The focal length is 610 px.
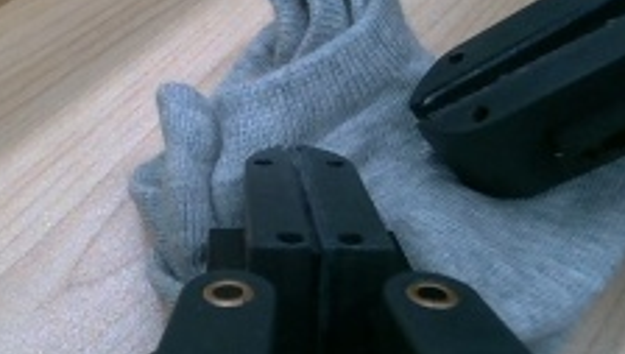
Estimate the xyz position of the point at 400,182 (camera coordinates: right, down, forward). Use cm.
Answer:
(1.4, 0.1, 10.4)

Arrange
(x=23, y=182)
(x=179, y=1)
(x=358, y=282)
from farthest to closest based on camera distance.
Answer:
(x=179, y=1), (x=23, y=182), (x=358, y=282)

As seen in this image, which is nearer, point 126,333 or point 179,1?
point 126,333

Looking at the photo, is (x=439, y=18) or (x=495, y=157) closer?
(x=495, y=157)

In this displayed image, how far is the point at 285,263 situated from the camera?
0.069 meters

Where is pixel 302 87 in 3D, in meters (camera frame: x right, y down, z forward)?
(-0.002, -0.015, 0.103)

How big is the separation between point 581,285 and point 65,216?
94 mm

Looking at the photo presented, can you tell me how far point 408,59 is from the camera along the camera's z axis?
11.2cm

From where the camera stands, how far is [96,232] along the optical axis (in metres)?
0.119

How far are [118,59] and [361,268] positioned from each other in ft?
0.338

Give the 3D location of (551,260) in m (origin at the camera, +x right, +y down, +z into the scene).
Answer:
(0.036, 0.013, 0.097)

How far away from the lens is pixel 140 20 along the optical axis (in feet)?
0.507

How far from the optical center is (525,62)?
4.21 inches

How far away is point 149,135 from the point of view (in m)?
0.134

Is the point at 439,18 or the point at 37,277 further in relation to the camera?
the point at 439,18

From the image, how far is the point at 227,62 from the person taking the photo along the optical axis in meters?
0.148

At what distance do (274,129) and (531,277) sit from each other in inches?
1.79

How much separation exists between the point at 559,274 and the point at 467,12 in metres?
0.089

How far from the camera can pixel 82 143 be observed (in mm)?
131

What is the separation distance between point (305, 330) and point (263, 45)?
0.233ft

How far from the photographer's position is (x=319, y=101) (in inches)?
4.12

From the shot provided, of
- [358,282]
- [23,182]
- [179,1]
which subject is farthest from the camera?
[179,1]
